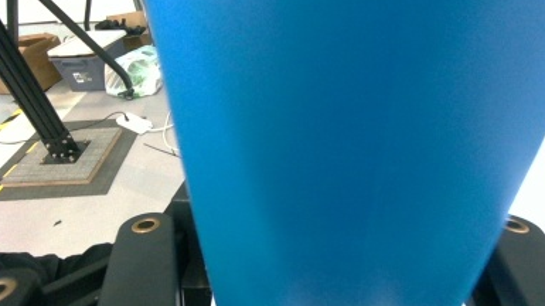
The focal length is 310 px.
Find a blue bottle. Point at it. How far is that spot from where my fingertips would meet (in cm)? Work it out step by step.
Where the fingertips would meet: at (304, 169), depth ≈ 11.2 cm
Blue bottle: at (356, 145), depth ≈ 4.3 cm
Forward = object depth − fingertip depth = 4.3 − 11.2 = -6.9 cm
Right of the fingertips ≈ 0.2 cm
Down from the fingertips ≈ -0.7 cm
Total distance = √(forward² + right² + down²) = √((-6.9)² + 0.2² + (-0.7)²) = 6.9 cm
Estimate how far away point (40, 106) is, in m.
1.386
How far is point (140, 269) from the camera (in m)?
0.062
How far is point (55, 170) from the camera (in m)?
1.505
